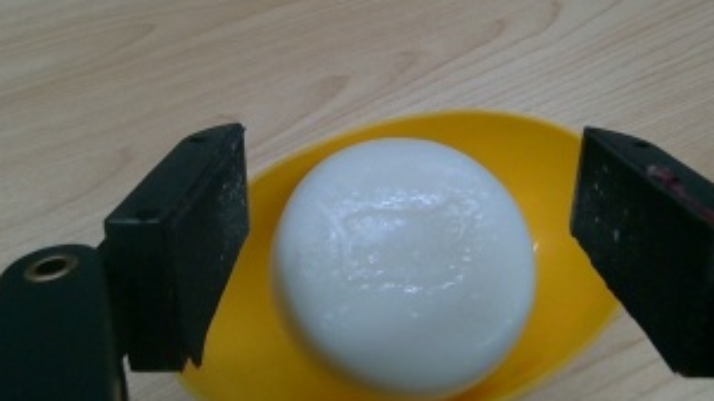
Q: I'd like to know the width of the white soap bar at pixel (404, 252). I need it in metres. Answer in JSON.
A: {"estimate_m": 0.061}
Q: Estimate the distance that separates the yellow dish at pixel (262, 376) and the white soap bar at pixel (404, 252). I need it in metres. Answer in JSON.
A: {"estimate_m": 0.048}
